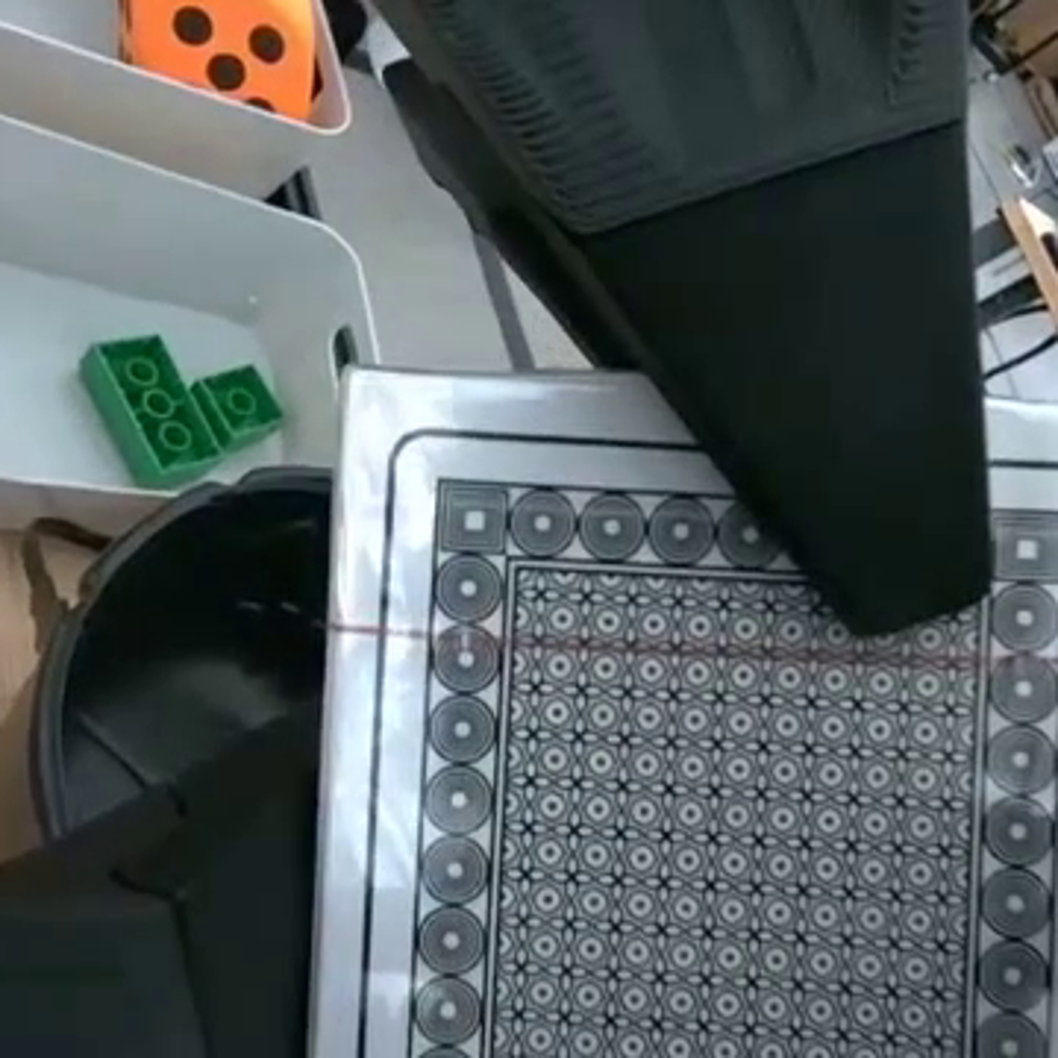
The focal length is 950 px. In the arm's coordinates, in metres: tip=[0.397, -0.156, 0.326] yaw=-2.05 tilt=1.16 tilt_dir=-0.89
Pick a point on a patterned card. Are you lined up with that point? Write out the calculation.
Patterned card: pixel (727, 768)
Spot straight below the gripper: (690, 698)
Error right in the image ≈ -0.019 m, ignoring height (the point only appears right of the landing spot because of the viewpoint)
Error up in the image ≈ -0.020 m
Image right, in the arm's axes = (cos(yaw), sin(yaw)) = (cos(-2.05), sin(-2.05)) = (-0.461, -0.887)
Image up, in the arm's axes = (-sin(yaw), cos(yaw)) = (0.887, -0.461)
Move = error right × image right + error up × image up = -0.019 × (-0.461, -0.887) + (-0.020) × (0.887, -0.461) = (-0.009, 0.026) m
Goal = tip + move = (0.397, -0.156) + (-0.009, 0.026) = (0.388, -0.130) m
Length of the move = √((-0.009)² + 0.026²) = 0.028 m
Lined up (within 0.02 m)? 0.028 ≥ 0.02, so no
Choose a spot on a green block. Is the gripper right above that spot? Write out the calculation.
Green block: pixel (177, 404)
Spot straight below the gripper: (690, 698)
Error right in the image ≈ -0.007 m
Error up in the image ≈ 0.251 m
Image right, in the arm's axes = (cos(yaw), sin(yaw)) = (cos(-2.05), sin(-2.05)) = (-0.461, -0.887)
Image up, in the arm's axes = (-sin(yaw), cos(yaw)) = (0.887, -0.461)
Move = error right × image right + error up × image up = -0.007 × (-0.461, -0.887) + 0.251 × (0.887, -0.461) = (0.226, -0.110) m
Goal = tip + move = (0.397, -0.156) + (0.226, -0.110) = (0.623, -0.266) m
Length of the move = √(0.226² + (-0.110)²) = 0.251 m
Lined up (within 0.02 m)? 0.251 ≥ 0.02, so no
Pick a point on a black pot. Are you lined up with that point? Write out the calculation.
Black pot: pixel (168, 692)
Spot straight below the gripper: (690, 698)
Error right in the image ≈ 0.031 m, ignoring height (the point only appears left of the landing spot because of the viewpoint)
Error up in the image ≈ 0.128 m
Image right, in the arm's axes = (cos(yaw), sin(yaw)) = (cos(-2.05), sin(-2.05)) = (-0.461, -0.887)
Image up, in the arm's axes = (-sin(yaw), cos(yaw)) = (0.887, -0.461)
Move = error right × image right + error up × image up = 0.031 × (-0.461, -0.887) + 0.128 × (0.887, -0.461) = (0.099, -0.087) m
Goal = tip + move = (0.397, -0.156) + (0.099, -0.087) = (0.496, -0.243) m
Length of the move = √(0.099² + (-0.087)²) = 0.132 m
Lined up (within 0.02 m)? 0.132 ≥ 0.02, so no
